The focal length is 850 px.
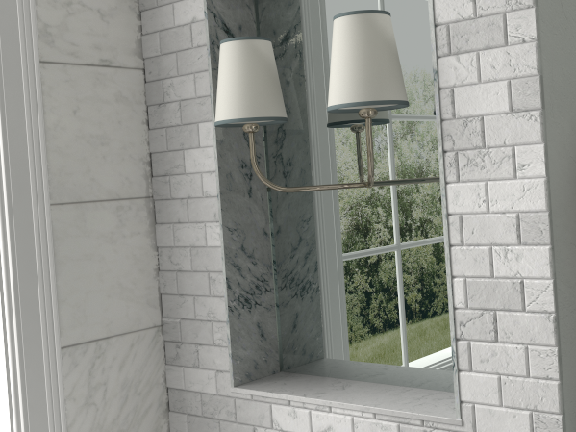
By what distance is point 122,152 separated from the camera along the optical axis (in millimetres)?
2383

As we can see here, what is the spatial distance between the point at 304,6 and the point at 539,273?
39.7 inches

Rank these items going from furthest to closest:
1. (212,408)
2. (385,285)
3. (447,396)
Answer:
(212,408) → (385,285) → (447,396)

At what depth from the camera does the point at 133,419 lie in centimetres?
239

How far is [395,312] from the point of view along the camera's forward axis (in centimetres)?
214

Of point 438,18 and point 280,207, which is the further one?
point 280,207

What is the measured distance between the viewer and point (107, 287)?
2338mm

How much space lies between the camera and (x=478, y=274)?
176cm

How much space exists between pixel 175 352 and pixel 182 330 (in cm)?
7

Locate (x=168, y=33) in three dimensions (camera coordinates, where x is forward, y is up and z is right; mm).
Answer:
(2357, 503, -326)

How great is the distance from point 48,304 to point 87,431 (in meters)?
0.36

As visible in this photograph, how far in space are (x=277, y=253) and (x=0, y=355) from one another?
0.75m

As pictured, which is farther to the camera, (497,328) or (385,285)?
(385,285)

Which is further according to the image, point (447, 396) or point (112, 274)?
point (112, 274)

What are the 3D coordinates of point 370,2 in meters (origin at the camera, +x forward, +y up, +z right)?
(2.11, 0.54, 0.21)

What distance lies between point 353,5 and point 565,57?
627 mm

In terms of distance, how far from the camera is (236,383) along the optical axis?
2.29 m

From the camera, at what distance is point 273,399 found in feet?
7.19

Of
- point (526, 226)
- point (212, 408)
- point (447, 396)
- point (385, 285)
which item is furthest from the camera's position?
point (212, 408)

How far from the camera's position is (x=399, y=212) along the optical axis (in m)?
2.10

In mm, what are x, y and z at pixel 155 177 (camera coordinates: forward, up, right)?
(2446, 110, -374)

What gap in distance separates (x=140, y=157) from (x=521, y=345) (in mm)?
1221

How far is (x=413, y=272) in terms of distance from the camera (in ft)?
6.86
